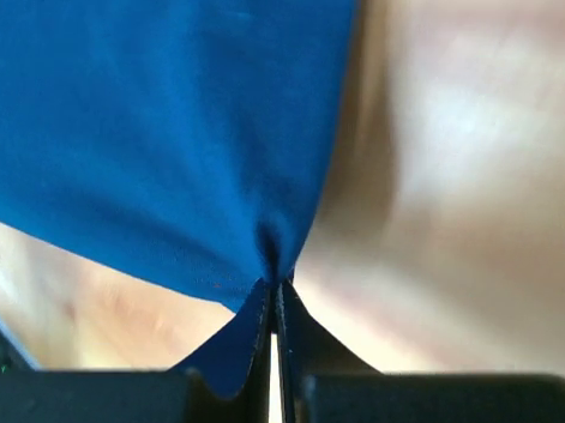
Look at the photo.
lens-to-pixel (545, 279) distance: 13.0 cm.
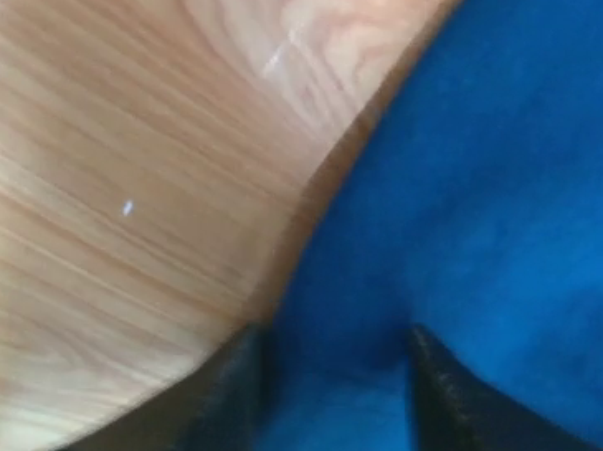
lens-to-pixel (157, 73) distance: 11.7 cm.
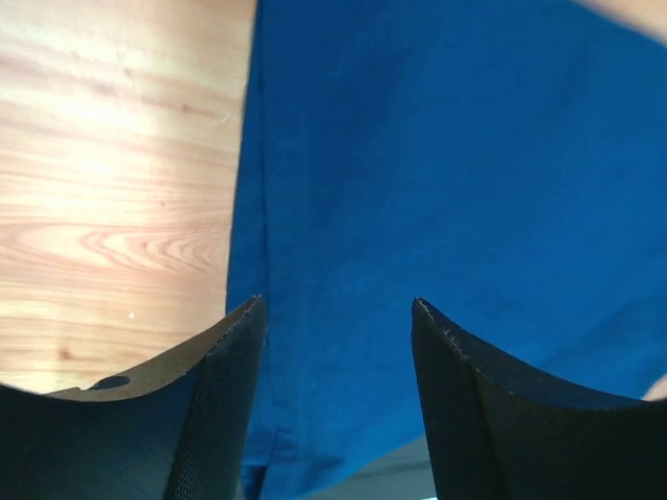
lens-to-pixel (17, 189) distance: 19.9 cm.
